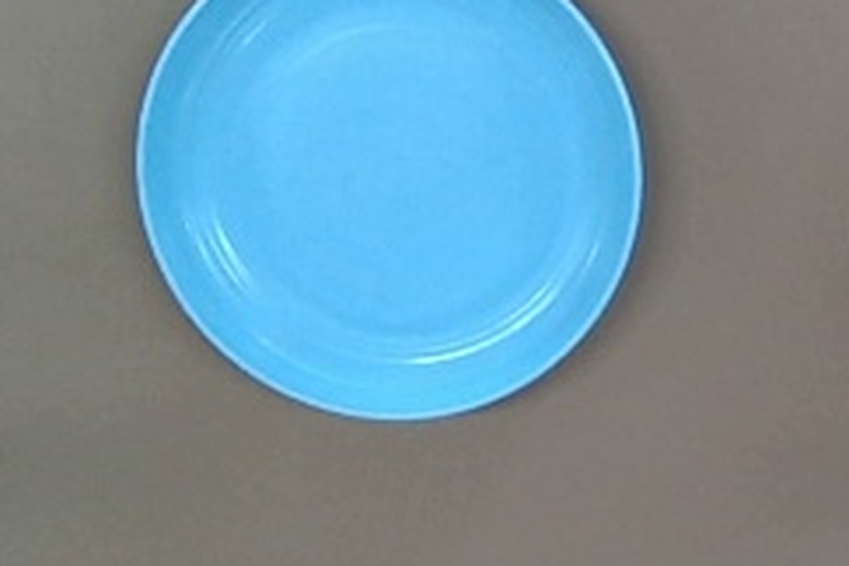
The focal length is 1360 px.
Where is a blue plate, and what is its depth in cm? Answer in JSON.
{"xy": [396, 172], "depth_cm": 55.2}
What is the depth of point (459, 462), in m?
0.582
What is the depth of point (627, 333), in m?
0.568
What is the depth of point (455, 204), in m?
0.553
